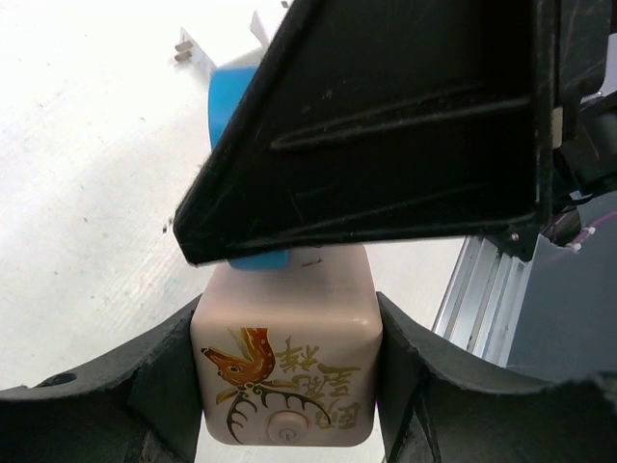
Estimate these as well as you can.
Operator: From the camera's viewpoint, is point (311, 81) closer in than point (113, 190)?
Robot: yes
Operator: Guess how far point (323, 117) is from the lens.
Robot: 2.9in
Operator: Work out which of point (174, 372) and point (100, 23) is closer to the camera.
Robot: point (174, 372)
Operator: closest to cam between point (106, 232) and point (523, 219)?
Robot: point (523, 219)
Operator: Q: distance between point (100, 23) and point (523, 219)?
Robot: 16.0in
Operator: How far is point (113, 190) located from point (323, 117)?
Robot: 11.1in
